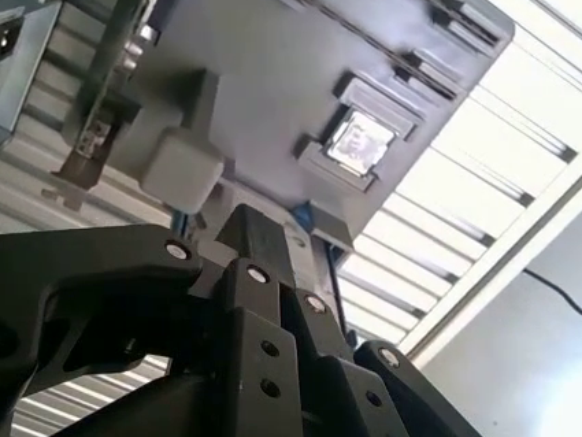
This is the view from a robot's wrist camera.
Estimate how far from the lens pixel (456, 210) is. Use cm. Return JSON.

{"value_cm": 40.5}

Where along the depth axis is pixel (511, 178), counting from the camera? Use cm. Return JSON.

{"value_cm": 39.7}

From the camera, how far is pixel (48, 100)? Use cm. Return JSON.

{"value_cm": 34.2}

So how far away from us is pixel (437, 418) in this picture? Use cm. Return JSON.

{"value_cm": 10.2}

